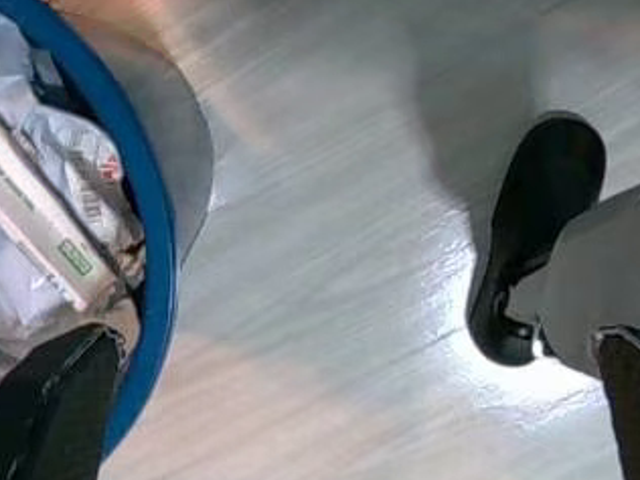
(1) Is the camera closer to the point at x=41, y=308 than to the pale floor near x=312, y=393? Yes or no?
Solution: yes
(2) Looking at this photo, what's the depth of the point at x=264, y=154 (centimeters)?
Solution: 62.6 centimeters
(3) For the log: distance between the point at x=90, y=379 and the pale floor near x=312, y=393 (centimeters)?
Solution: 56.6 centimeters
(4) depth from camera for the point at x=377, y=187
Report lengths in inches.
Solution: 24.6 inches
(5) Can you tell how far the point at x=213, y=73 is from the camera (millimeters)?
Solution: 616 millimeters
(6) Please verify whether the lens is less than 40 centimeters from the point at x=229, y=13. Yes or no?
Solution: no
